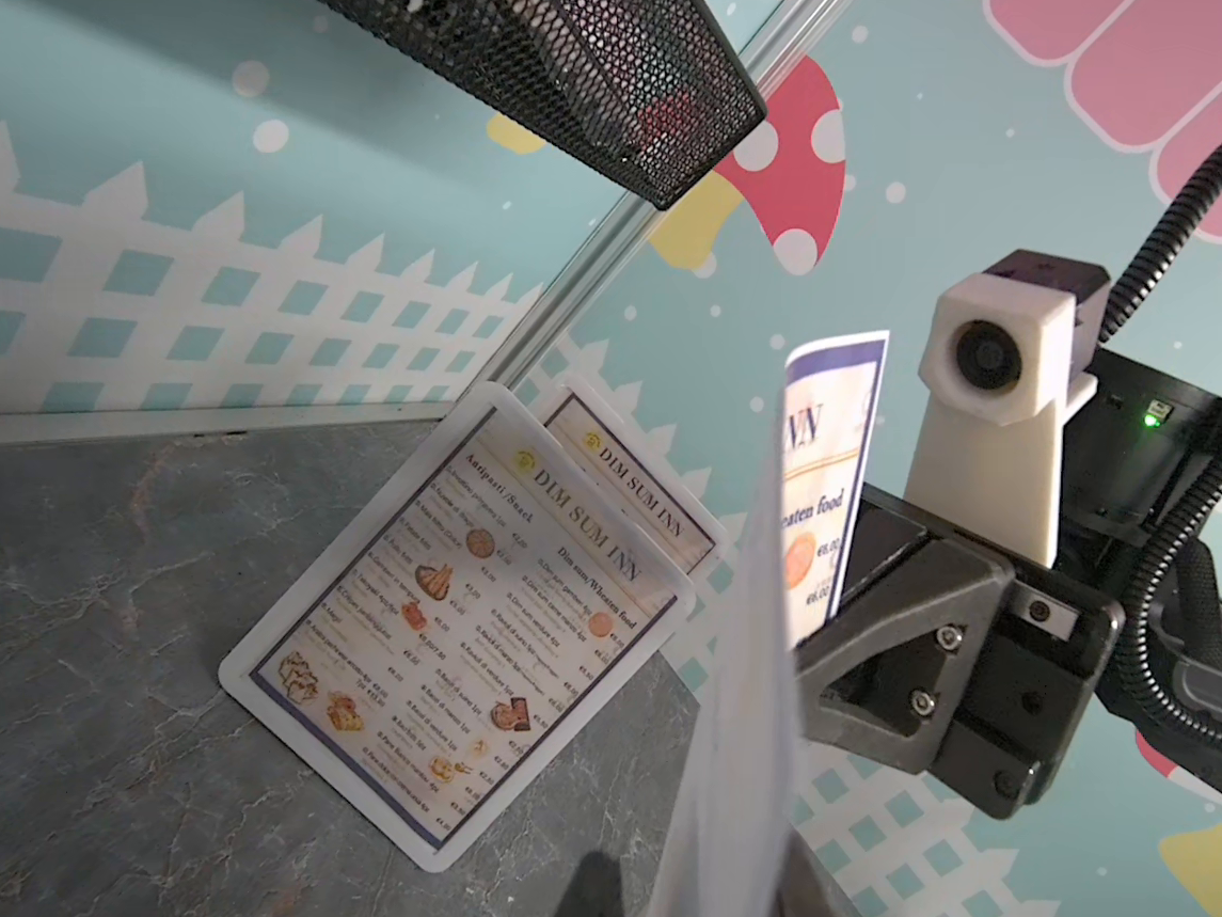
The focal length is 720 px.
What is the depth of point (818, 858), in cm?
79.1
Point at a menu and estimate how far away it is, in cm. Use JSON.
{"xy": [496, 598], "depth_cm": 40.1}
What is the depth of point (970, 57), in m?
0.67
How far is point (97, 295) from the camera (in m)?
0.42
